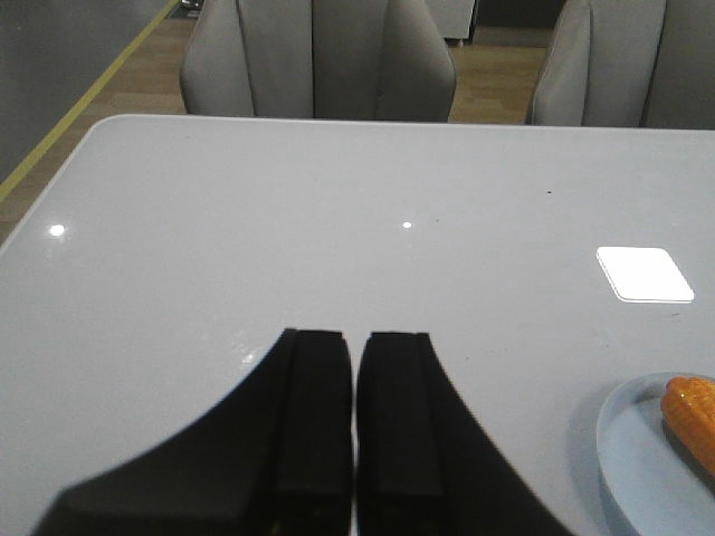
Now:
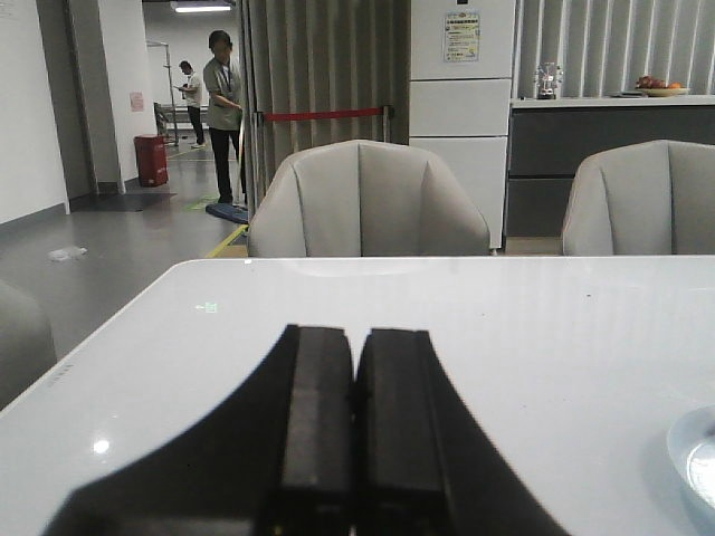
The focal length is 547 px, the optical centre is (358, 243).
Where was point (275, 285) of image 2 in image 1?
[214, 162]
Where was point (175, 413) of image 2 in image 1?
[109, 364]
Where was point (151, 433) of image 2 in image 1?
[84, 394]
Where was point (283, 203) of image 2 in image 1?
[220, 29]
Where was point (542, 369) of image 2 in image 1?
[490, 302]
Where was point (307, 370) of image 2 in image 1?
on the gripper
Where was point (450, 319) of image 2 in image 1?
[403, 226]
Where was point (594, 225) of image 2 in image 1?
[570, 79]
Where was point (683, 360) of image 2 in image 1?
[628, 291]
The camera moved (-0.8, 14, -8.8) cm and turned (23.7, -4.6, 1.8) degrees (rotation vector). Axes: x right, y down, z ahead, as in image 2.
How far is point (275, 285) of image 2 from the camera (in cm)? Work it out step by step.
In image 1: (214, 162)
Lens distortion: small
With the camera's turn undone = (214, 162) rotated by (-23.7, 4.6, -1.8) degrees = (259, 396)
Parallax in y = 396 - 285 = 111 px
Pixels from centre = 396 - 243 = 153 px
Depth = (focal length · move down - pixels from centre · move ahead) / parallax = (547 · 14 - 153 · (-8.8)) / 111 = (7658 - (-1346.4)) / 111 = 9004.4 / 111 = 81.1 cm
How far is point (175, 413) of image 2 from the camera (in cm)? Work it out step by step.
In image 1: (109, 364)
Lens distortion: small
With the camera's turn undone = (109, 364) rotated by (-23.7, 4.6, -1.8) degrees = (124, 642)
Parallax in y = 642 - 413 = 229 px
Pixels from centre = 642 - 243 = 399 px
Depth = (focal length · move down - pixels from centre · move ahead) / parallax = (547 · 14 - 399 · (-8.8)) / 229 = (7658 - (-3511.2)) / 229 = 11169.2 / 229 = 48.8 cm
